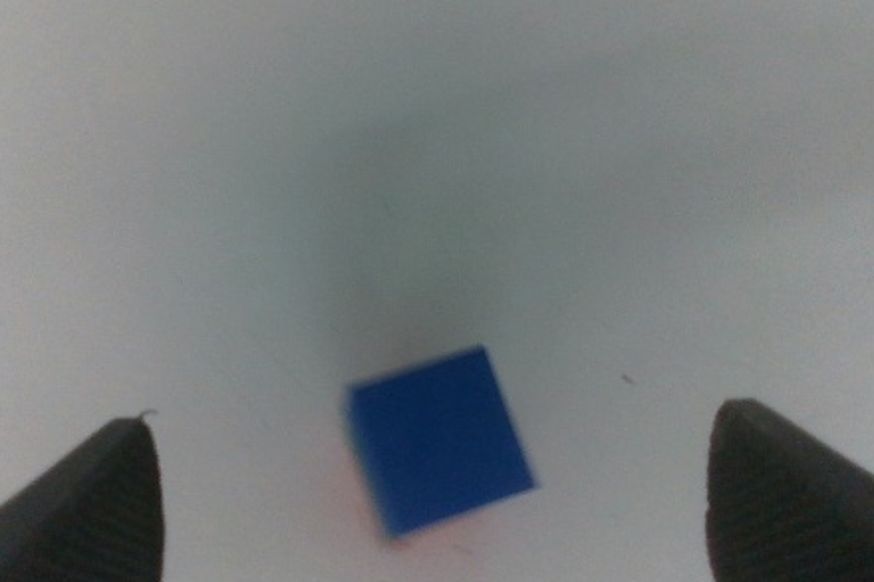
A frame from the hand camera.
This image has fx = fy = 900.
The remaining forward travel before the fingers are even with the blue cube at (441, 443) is 15.1 centimeters.
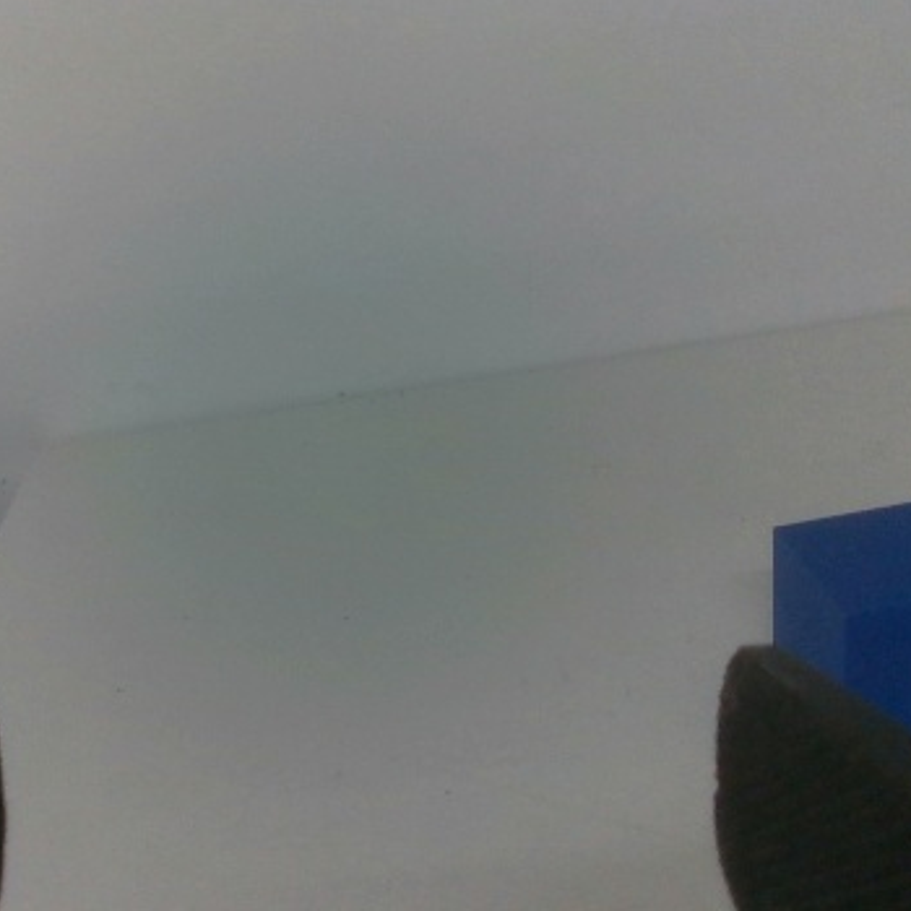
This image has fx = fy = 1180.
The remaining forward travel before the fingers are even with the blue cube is 19.0 centimeters.
